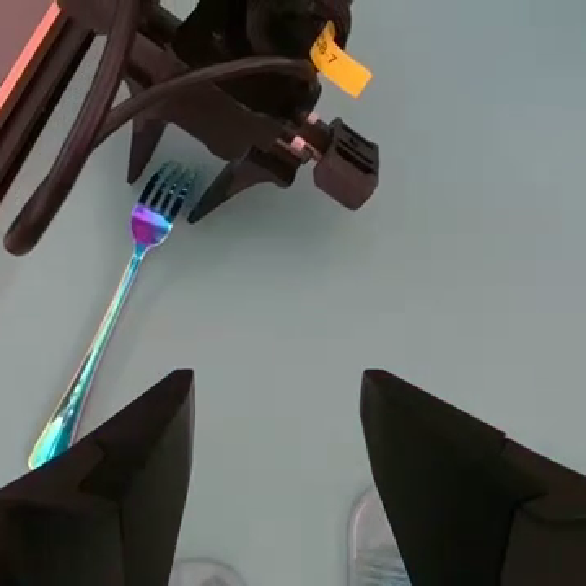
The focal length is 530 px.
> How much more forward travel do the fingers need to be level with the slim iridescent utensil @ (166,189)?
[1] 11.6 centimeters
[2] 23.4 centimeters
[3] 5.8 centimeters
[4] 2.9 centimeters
2
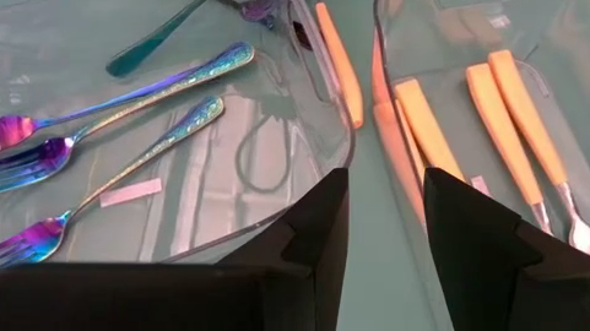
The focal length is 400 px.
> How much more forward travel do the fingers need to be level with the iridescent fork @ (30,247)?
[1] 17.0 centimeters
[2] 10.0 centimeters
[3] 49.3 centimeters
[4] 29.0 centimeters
2
